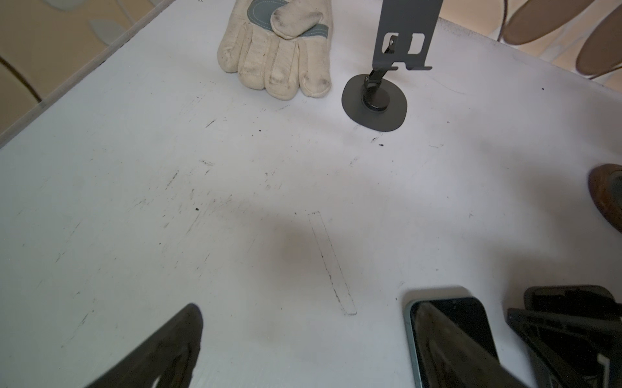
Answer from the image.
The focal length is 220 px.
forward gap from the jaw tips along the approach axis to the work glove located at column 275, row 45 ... 0.249 metres
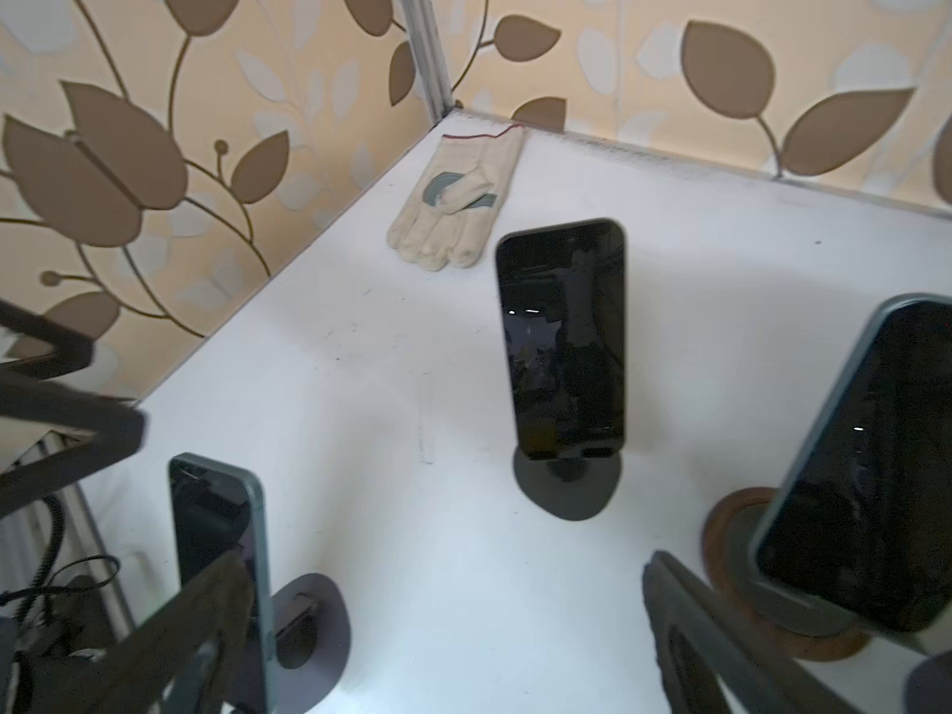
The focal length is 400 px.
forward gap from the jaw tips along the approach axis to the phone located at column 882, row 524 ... 0.068 metres
